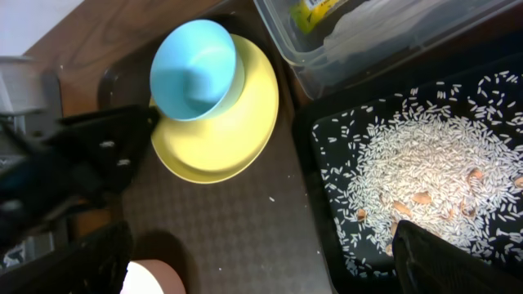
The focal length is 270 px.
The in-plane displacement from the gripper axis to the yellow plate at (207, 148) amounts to 6.5 centimeters to the left and 6.9 centimeters down.
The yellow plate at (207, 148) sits 24.8 centimeters from the gripper's fingertips.
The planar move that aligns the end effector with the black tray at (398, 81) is 13.4 centimeters to the right and 2.2 centimeters up.
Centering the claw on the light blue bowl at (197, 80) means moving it 8.3 centimeters to the left and 0.5 centimeters up.
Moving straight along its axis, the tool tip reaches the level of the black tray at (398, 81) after 18.8 centimeters.
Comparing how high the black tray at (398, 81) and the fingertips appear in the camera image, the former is higher.
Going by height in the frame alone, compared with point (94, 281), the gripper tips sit higher.
